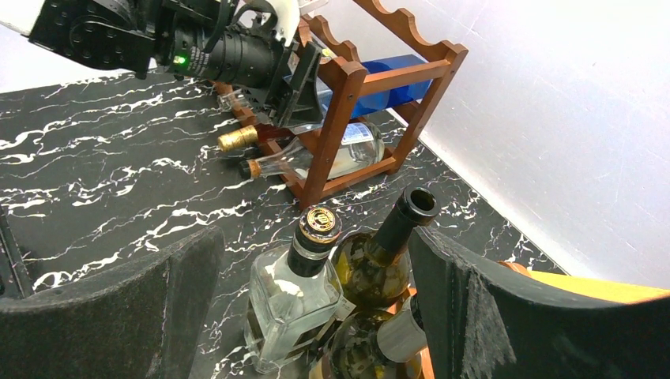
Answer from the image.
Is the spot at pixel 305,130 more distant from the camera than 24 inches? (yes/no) no
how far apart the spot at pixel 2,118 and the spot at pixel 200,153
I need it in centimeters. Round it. 30 centimeters
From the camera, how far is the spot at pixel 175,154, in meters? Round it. 0.58 meters
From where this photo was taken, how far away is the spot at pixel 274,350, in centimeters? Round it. 33 centimeters
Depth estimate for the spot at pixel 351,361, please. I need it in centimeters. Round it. 26 centimeters
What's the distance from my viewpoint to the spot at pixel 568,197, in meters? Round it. 0.61 meters
